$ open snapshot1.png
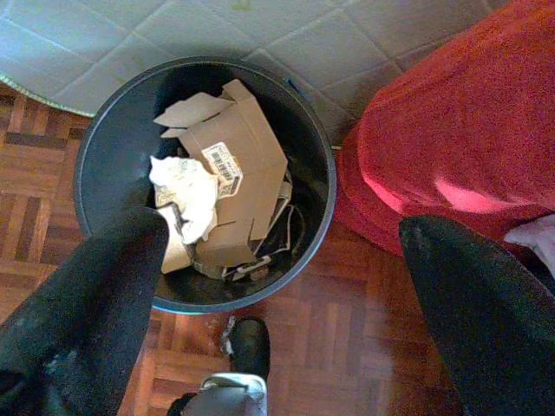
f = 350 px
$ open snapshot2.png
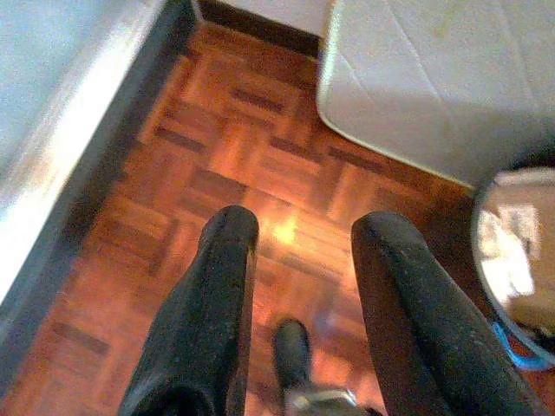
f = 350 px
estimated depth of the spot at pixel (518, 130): 51 cm
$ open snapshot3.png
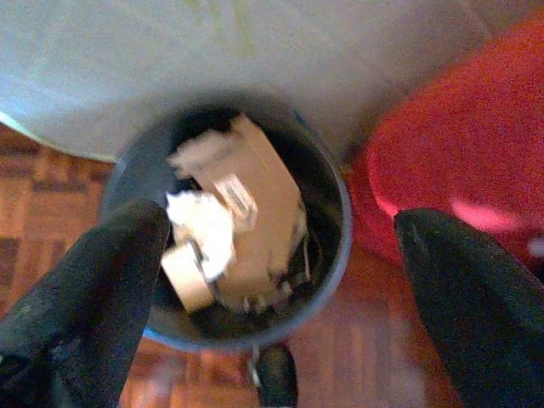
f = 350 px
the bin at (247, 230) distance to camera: 52 cm
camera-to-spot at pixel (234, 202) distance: 55 cm
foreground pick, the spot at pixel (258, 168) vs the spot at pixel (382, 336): The spot at pixel (258, 168)
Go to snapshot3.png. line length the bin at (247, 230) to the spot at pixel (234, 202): 6 cm
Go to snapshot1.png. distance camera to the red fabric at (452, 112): 24 cm
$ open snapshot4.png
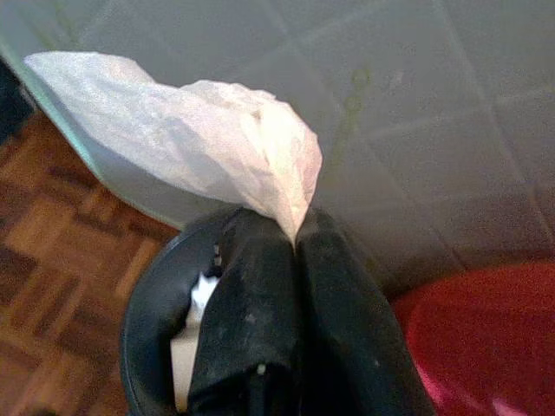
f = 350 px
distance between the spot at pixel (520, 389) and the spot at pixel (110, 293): 68 cm
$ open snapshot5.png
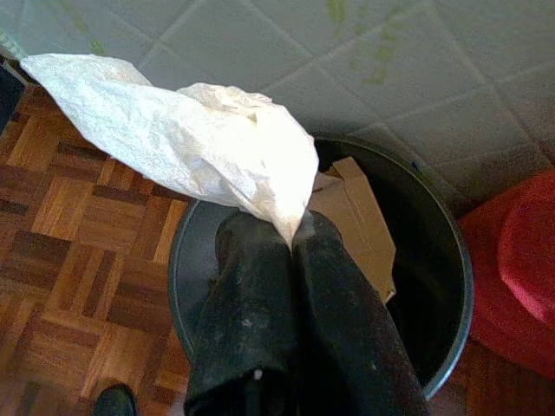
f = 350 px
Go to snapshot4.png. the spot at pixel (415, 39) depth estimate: 21 cm
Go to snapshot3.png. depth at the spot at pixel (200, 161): 52 cm
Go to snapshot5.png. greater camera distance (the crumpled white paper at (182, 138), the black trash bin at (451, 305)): The black trash bin
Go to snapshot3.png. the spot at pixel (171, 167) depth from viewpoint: 51 cm
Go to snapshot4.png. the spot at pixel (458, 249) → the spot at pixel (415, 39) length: 28 cm
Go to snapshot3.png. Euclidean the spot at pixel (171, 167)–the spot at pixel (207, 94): 13 cm
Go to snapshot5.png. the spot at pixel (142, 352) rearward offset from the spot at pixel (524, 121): 30 cm
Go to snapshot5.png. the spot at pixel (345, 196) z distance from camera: 43 cm
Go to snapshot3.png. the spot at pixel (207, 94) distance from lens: 45 cm
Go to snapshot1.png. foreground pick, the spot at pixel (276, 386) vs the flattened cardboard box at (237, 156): The flattened cardboard box at (237, 156)
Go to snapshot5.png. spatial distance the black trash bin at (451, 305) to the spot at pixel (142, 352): 52 cm
